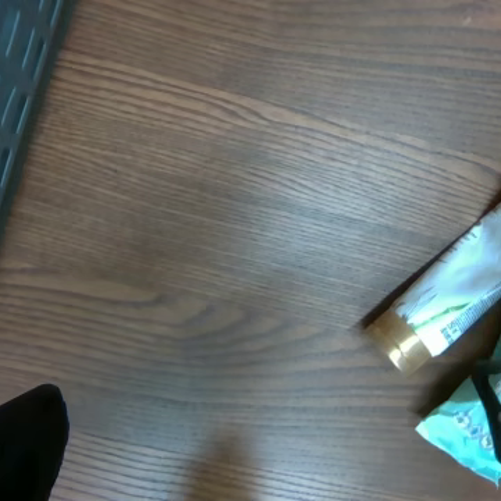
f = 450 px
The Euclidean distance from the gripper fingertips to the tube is 280 mm.
